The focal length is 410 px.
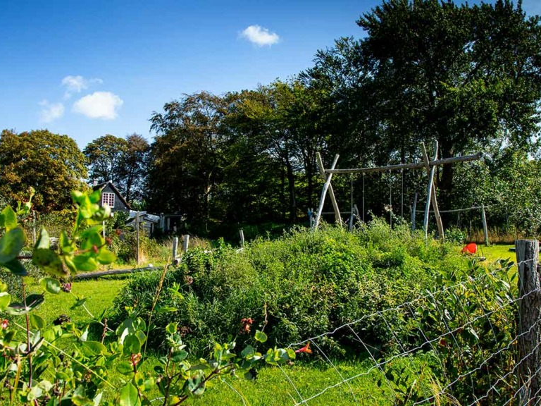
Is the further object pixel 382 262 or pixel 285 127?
pixel 285 127

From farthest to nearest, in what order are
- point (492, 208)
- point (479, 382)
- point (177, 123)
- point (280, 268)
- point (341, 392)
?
1. point (177, 123)
2. point (492, 208)
3. point (280, 268)
4. point (341, 392)
5. point (479, 382)

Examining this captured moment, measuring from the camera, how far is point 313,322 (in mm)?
4803

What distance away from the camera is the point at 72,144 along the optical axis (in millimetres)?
23305

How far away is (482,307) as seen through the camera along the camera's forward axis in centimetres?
235

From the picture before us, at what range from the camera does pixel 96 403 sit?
96 centimetres

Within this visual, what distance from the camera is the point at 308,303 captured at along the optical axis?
5088 millimetres

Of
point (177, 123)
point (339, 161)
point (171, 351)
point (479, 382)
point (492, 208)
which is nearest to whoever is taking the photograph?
point (171, 351)

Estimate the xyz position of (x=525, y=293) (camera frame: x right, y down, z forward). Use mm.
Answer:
(1352, 480, 2163)

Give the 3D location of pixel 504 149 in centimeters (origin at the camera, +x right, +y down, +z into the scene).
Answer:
(1175, -267, 2049)

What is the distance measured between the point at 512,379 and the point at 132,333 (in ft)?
6.92

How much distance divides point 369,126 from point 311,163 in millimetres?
6188

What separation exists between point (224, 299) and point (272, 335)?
1057 mm

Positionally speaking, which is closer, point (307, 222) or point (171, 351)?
point (171, 351)

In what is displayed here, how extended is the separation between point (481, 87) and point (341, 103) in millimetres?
6662

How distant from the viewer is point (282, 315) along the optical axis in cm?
495

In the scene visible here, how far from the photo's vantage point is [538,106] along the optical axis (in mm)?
18739

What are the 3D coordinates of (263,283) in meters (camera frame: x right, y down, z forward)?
(-0.09, 1.10, 5.62)

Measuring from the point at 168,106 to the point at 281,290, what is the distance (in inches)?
1168

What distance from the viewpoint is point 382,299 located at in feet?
16.6

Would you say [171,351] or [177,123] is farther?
[177,123]

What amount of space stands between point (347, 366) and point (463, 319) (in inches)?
93.8

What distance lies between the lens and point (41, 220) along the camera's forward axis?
1334 centimetres
